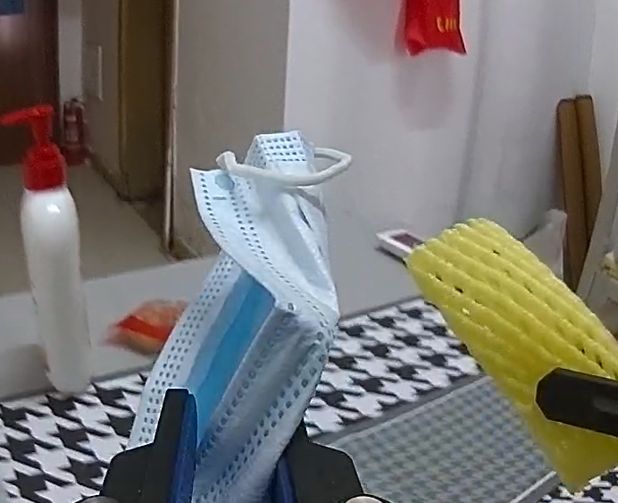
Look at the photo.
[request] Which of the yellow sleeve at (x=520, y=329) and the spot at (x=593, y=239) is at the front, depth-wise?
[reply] The yellow sleeve at (x=520, y=329)
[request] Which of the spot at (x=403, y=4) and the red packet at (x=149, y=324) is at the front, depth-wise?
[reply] The red packet at (x=149, y=324)
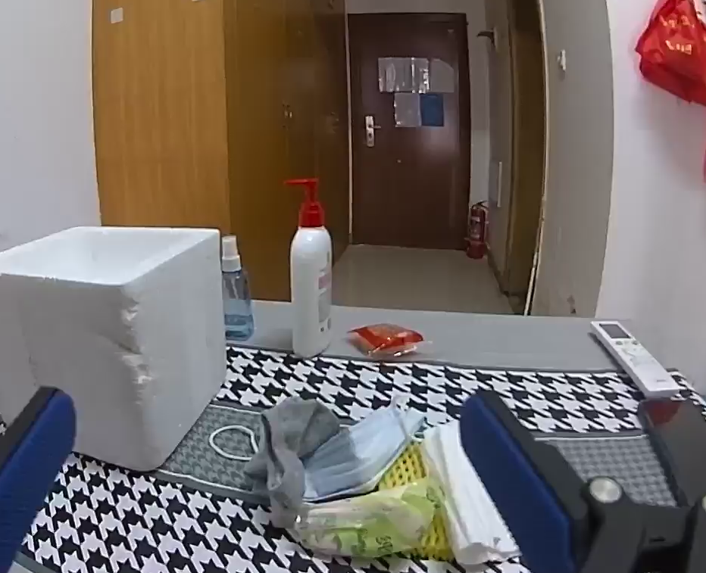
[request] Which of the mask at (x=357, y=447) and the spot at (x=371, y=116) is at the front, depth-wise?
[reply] The mask at (x=357, y=447)
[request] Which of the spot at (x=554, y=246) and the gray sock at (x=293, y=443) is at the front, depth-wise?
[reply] The gray sock at (x=293, y=443)
